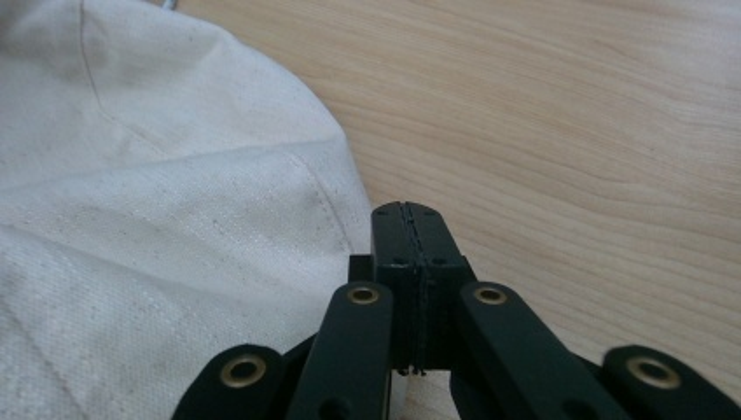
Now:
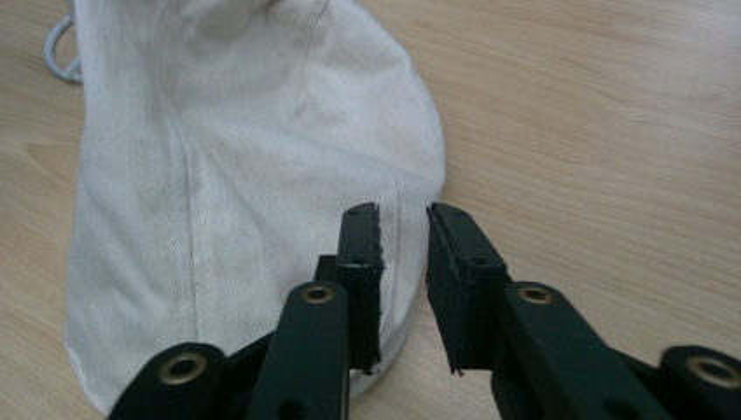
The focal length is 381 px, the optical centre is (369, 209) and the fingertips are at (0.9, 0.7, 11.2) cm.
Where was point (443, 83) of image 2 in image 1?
[440, 73]
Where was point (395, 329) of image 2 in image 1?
out of view
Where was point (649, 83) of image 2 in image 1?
[708, 72]
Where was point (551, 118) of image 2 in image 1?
[579, 118]
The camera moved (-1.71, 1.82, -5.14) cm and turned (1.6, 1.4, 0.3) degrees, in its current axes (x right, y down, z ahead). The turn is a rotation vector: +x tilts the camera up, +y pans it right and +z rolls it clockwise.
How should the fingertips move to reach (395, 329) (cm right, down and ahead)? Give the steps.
Same point in image 1: out of view, so can't triangulate
Depth by eye: about 15.6 cm
Right of the camera = (x - centre x) * depth / focal length = (395 - 369) * 15.6 / 381 = 1.1 cm
Down from the camera = (y - centre y) * depth / focal length = (329 - 209) * 15.6 / 381 = 4.9 cm
From the fingertips = (right, down, depth) - fingertips = (1.1, 4.9, 15.6) - (0.9, 0.7, 11.2) = (0.2, 4.2, 4.4) cm
Between the fingers? no
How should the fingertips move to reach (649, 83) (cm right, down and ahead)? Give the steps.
Same point in image 1: (708, 72)
Lens distortion: small
With the camera's turn undone = (708, 72) rotated by (-1.6, -1.4, -0.3) degrees = (688, 85)
Shift in x = 688 - 649 = 39 px
Pixels from centre = 688 - 369 = 319 px
Depth = (focal length * move right - pixels from centre * move ahead) / shift = (381 * (-1.71) - 319 * (-5.14)) / 39 = (-651.51 - (-1639.66)) / 39 = 988.15 / 39 = 25.3 cm
Right of the camera: about 18.8 cm
Down from the camera: about -8.5 cm
From the fingertips = (right, down, depth) - fingertips = (18.8, -8.5, 25.3) - (0.9, 0.7, 11.2) = (17.9, -9.2, 14.1) cm
Between the fingers? no
